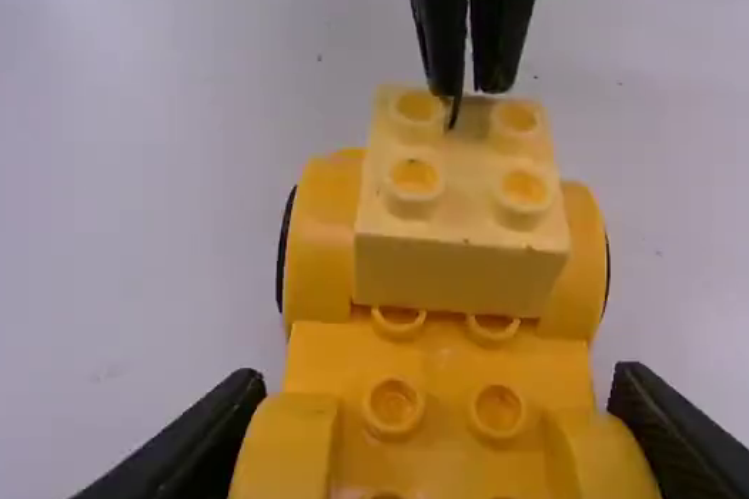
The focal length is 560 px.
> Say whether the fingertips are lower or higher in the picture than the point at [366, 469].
higher
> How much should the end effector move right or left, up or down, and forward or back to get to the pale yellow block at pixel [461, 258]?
right 0.1 in, up 1.0 in, forward 0.1 in
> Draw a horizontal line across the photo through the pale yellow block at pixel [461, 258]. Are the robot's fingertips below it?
yes
